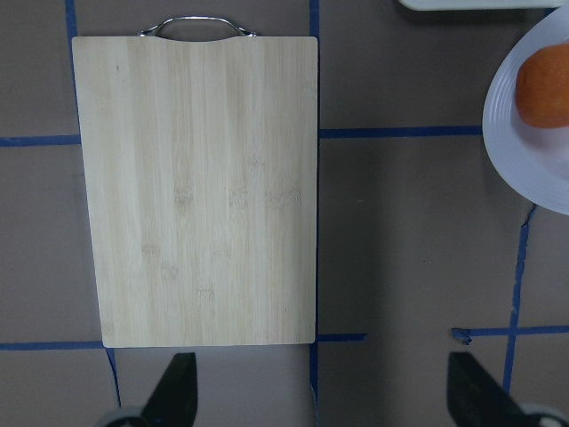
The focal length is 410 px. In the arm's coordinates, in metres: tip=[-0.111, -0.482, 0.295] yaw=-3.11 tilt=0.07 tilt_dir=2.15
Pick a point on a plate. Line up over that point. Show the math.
Plate: pixel (528, 156)
Where the gripper would land: (290, 222)
Offset right in the picture: about 0.258 m
Offset up in the picture: about 0.065 m
Picture right, in the arm's axes = (cos(yaw), sin(yaw)) = (cos(-3.11), sin(-3.11)) = (-1.000, -0.032)
Picture up, in the arm's axes = (-sin(yaw), cos(yaw)) = (0.032, -1.000)
Move = offset right * picture right + offset up * picture up = 0.258 * (-1.000, -0.032) + 0.065 * (0.032, -1.000) = (-0.256, -0.073) m
Target = tip + move = (-0.111, -0.482) + (-0.256, -0.073) = (-0.367, -0.555) m
Distance to move = sqrt((-0.256)^2 + (-0.073)^2) = 0.266 m
Lined up before the move (within 0.02 m)? 0.266 >= 0.02, so no
